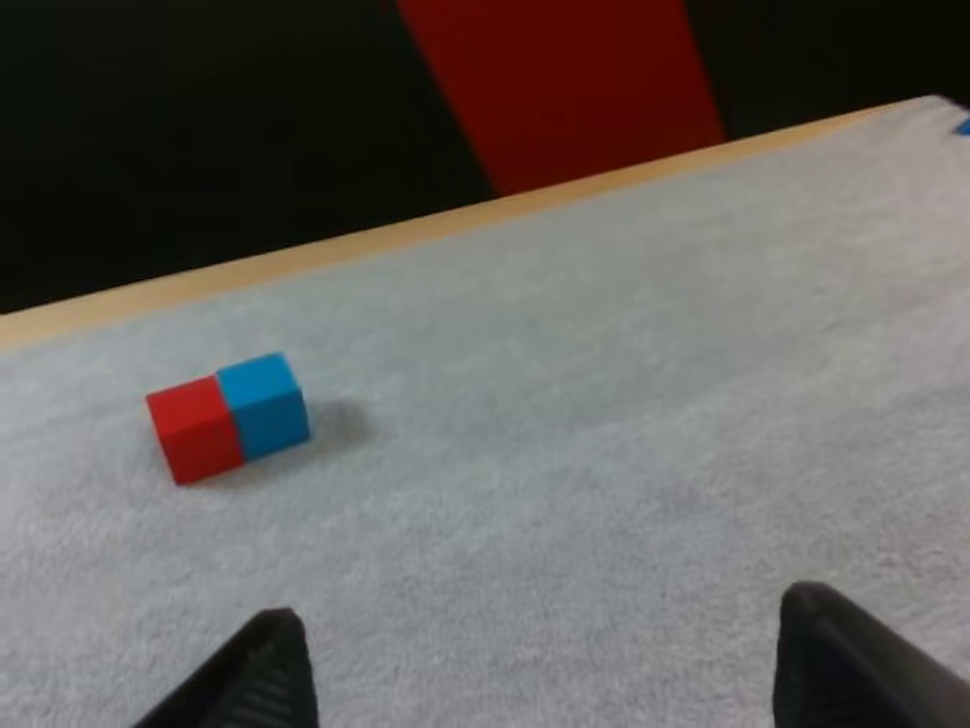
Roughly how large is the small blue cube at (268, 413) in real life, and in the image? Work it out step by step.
Actual size ≈ 5.2 cm
Opposite edges: (250, 360), (281, 448)
Apparent size = sqrt((281 - 250)^2 + (448 - 360)^2) = 93 px
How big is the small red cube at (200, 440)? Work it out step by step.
Actual size ≈ 5.1 cm
Opposite edges: (181, 385), (212, 475)
Apparent size = sqrt((212 - 181)^2 + (475 - 385)^2) = 95 px
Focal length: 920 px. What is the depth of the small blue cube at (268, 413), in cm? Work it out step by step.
Distance from the camera = focal length * actual size / apparent size = 920 * 5.2 / 93 = 51.4 cm
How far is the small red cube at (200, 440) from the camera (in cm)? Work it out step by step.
Distance from the camera = focal length * actual size / apparent size = 920 * 5.1 / 95 = 49.4 cm
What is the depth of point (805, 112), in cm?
118.9
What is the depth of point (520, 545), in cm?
45.6
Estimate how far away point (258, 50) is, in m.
0.885
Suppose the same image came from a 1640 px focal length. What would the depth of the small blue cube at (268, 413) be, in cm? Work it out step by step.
Distance from the camera = focal length * actual size / apparent size = 1640 * 5.2 / 93 = 91.7 cm
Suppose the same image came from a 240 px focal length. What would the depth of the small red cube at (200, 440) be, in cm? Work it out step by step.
Distance from the camera = focal length * actual size / apparent size = 240 * 5.1 / 95 = 12.9 cm
